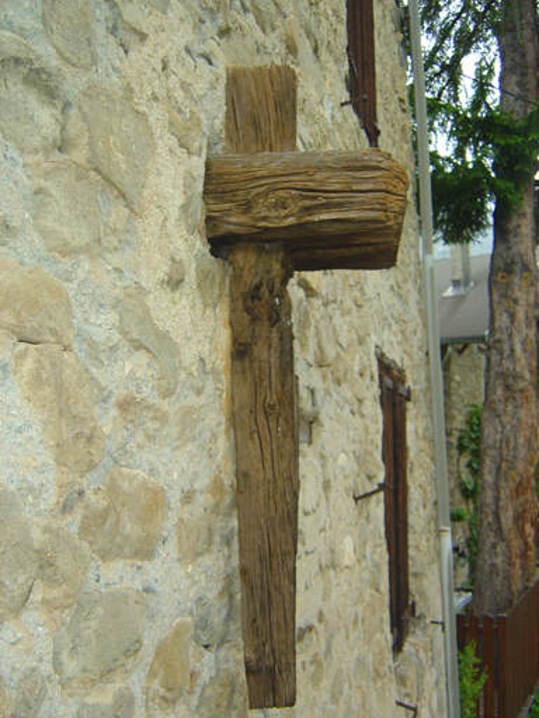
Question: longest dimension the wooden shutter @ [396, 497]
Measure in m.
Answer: About 1.1 meters.

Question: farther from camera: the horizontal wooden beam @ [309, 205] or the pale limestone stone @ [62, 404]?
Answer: The horizontal wooden beam sits farther back.

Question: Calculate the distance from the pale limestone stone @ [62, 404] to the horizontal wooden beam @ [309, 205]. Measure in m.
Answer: Around 0.6 meters.

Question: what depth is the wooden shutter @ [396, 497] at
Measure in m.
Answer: 4.1 meters, roughly.

